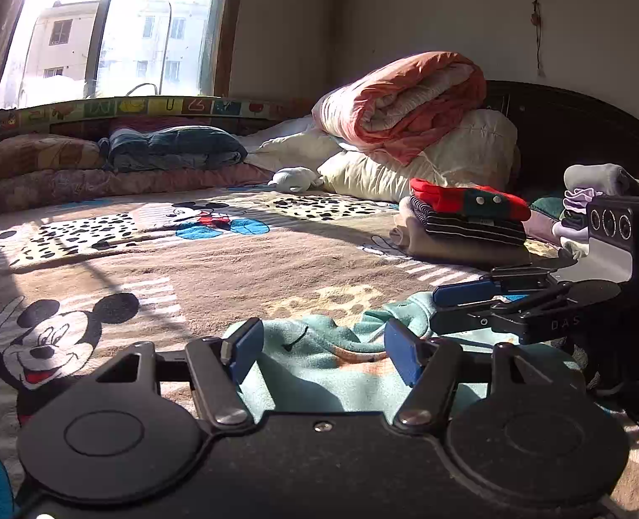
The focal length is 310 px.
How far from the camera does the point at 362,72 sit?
1.606 m

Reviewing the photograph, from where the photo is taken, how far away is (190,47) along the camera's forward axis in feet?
4.294

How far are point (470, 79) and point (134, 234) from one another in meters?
1.110

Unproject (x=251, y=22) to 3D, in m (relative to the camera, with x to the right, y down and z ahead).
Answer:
(-0.400, -1.359, 1.382)

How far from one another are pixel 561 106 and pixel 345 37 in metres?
1.405

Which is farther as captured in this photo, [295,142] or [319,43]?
[319,43]

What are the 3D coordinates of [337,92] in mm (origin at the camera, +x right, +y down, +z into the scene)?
(68, -634, 1068)

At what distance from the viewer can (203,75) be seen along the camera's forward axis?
1437 millimetres

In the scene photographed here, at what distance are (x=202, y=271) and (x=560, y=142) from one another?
1.239m

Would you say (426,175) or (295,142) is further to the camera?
(295,142)

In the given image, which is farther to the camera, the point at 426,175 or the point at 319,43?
the point at 319,43

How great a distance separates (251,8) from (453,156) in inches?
58.81

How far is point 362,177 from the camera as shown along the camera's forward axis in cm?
99.2

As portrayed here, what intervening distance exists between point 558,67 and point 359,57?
1.172 meters

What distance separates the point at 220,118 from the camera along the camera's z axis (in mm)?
1468

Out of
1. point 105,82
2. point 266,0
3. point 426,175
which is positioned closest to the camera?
point 426,175

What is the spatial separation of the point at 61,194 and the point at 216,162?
24.04 inches

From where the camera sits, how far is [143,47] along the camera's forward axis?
3.742 ft

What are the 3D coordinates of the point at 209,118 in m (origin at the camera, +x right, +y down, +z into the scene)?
(-0.575, -0.730, 1.427)

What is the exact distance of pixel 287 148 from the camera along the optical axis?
4.030 feet

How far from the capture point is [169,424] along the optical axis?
0.055 metres

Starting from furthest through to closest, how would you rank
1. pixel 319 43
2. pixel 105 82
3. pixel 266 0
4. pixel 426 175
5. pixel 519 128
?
pixel 319 43 → pixel 266 0 → pixel 105 82 → pixel 519 128 → pixel 426 175

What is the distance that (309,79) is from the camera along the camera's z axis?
1727 mm
